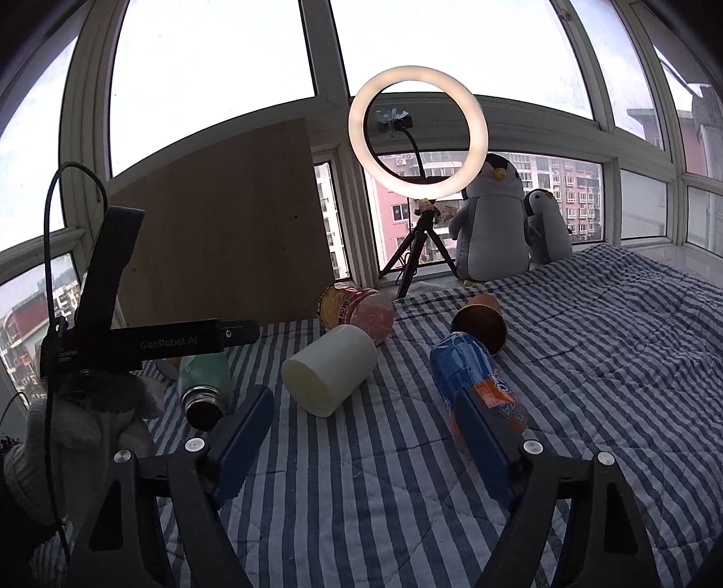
From the viewpoint of this photo, the spot at pixel [229, 271] is 51.7 cm away.
Of the spot at pixel [553, 324] and the spot at pixel [298, 106], the lower depth value goes to the spot at pixel [553, 324].
The estimated distance from the spot at pixel [146, 344] to the spot at pixel [553, 324] is 48.6 cm.
